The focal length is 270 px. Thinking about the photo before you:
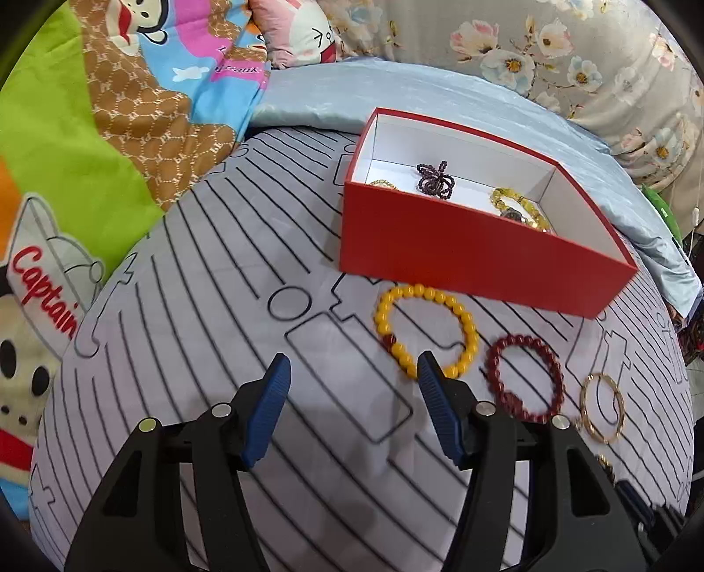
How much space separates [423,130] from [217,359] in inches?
10.94

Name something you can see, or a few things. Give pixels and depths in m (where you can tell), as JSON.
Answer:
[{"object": "yellow bead bracelet", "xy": [470, 335]}, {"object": "red box", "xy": [475, 260], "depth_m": 0.145}, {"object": "gold bangle", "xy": [585, 396]}, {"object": "yellow-green bracelet", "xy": [519, 207]}, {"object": "red bead bracelet", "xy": [495, 365]}]

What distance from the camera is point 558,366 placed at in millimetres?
135

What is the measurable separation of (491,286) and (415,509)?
0.139 meters

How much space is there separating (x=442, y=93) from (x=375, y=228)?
578mm

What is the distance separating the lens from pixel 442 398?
0.272 feet

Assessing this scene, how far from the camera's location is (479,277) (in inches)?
6.12

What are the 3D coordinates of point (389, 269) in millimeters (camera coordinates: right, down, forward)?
(23, -10, 165)

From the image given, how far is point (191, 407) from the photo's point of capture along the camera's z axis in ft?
0.365

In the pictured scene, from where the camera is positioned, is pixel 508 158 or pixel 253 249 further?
pixel 508 158

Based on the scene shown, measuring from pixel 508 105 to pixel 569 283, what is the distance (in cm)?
82.1

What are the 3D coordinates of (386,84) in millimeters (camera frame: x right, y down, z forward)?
(73, -430, 460)

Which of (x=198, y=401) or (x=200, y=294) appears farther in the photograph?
(x=200, y=294)

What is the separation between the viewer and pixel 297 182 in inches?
9.36

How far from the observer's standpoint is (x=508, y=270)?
0.477ft

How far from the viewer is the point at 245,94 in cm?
30.8

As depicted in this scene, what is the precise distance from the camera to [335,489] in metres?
0.097

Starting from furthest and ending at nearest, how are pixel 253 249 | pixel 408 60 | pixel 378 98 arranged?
1. pixel 408 60
2. pixel 378 98
3. pixel 253 249
